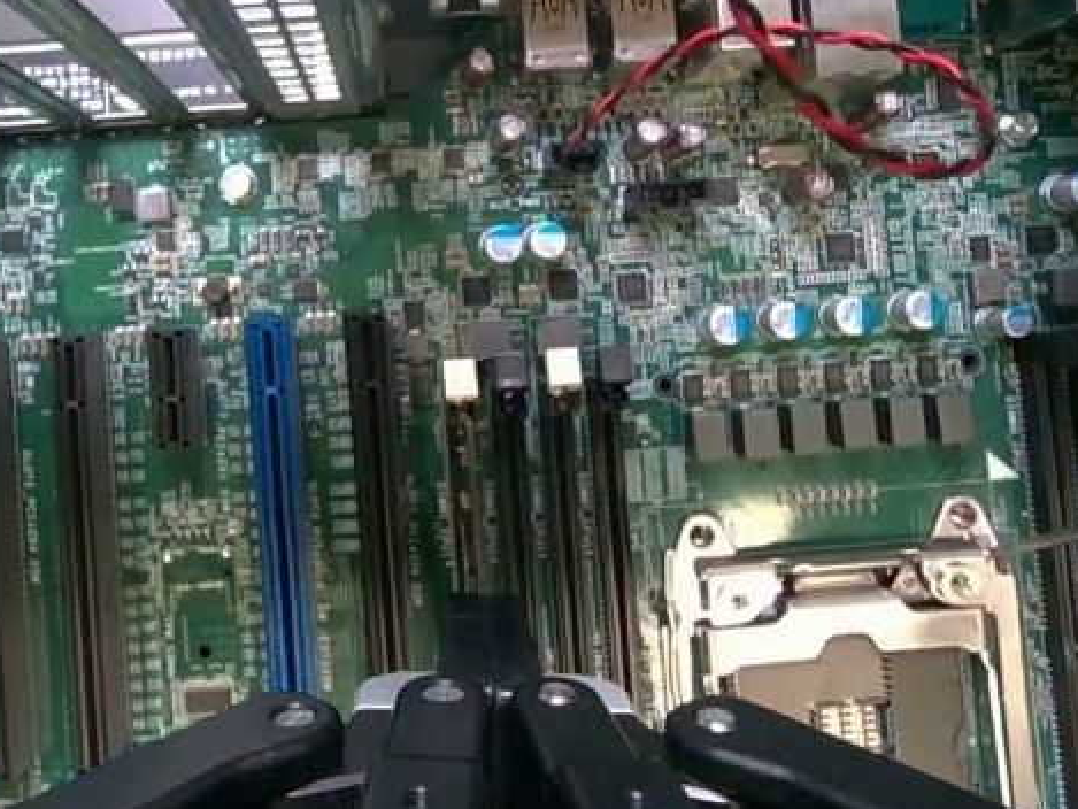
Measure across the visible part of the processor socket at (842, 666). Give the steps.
Real size ≈ 7.7 cm
Endpoints: (664, 679), (1024, 653)
Size in pixels = √((1024 − 664)² + (679 − 653)²) = 361 px
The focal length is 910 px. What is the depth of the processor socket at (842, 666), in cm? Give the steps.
Depth = focal length × real size / size in pixels = 910 × 7.7 / 361 = 19.4 cm
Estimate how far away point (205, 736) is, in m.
0.09
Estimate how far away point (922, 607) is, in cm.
18.9
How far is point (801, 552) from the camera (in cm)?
19.2
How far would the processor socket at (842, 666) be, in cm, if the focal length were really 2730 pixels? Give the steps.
Depth = focal length × real size / size in pixels = 2730 × 7.7 / 361 = 58.2 cm
